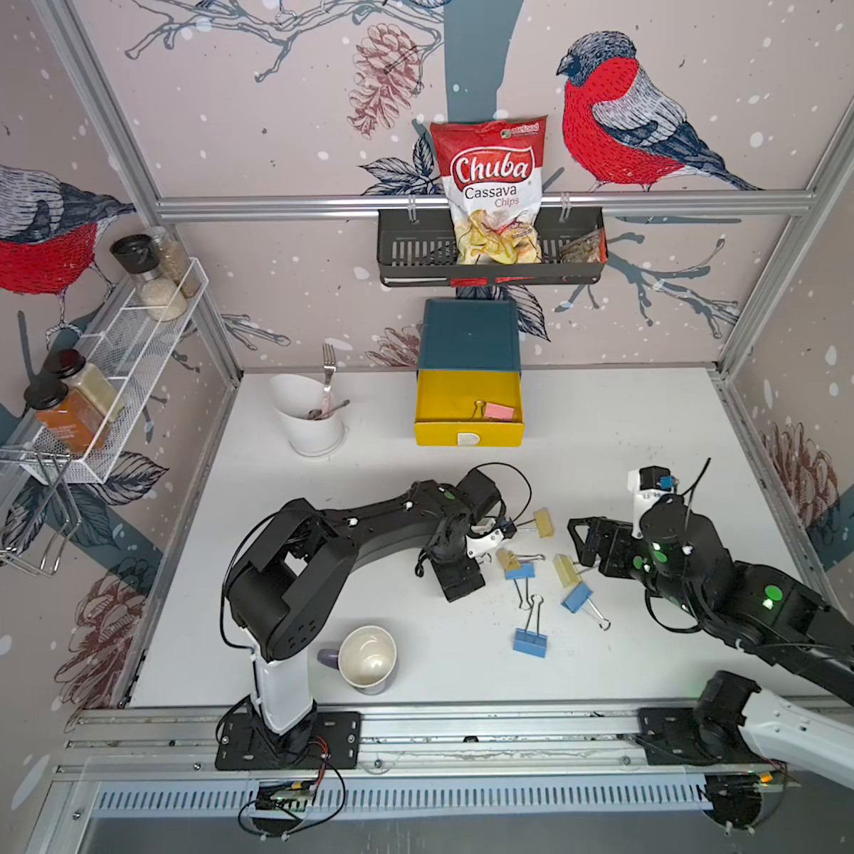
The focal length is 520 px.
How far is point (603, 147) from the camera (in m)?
0.91
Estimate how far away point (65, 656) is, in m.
0.77
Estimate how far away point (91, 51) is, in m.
0.76
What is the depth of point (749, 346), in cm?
118.8
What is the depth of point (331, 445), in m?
1.06
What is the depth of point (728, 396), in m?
1.22
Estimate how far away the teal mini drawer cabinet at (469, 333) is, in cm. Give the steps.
Physical size ≈ 19.3 cm
Edge pixels: (419, 333), (519, 333)
Size in pixels = 519 − 419 = 100 px
Distance from the camera = focal length × physical size / size in pixels = 520 × 19.3 / 100 = 100.4 cm
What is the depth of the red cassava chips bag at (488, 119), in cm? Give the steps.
Physical size ≈ 18.4 cm
Edge pixels: (430, 123), (547, 115)
Size in pixels = √((547 − 430)² + (123 − 115)²) = 117 px
Distance from the camera = focal length × physical size / size in pixels = 520 × 18.4 / 117 = 81.8 cm
